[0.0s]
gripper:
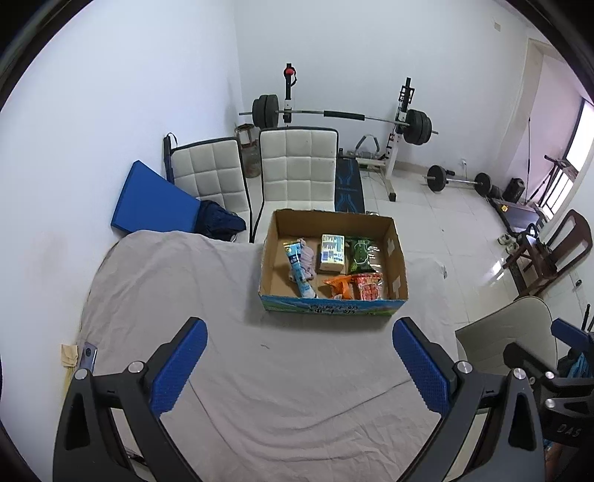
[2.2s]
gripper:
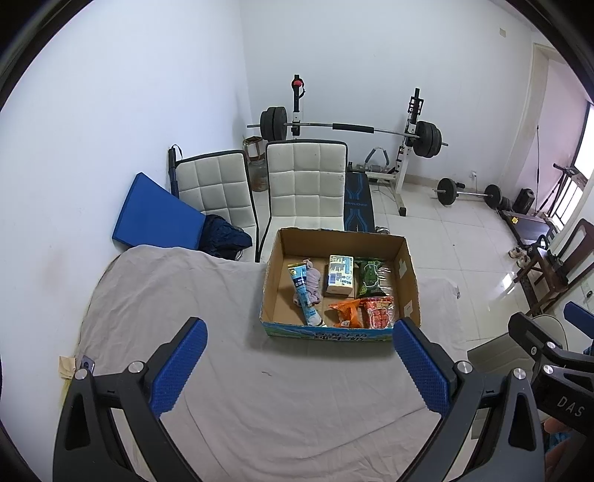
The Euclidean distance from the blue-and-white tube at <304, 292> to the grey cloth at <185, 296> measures 32 cm.
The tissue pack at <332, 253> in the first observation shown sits 58 cm from the camera.
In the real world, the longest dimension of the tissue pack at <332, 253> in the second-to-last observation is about 10 cm.
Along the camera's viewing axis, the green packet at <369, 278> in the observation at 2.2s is 52 cm out.
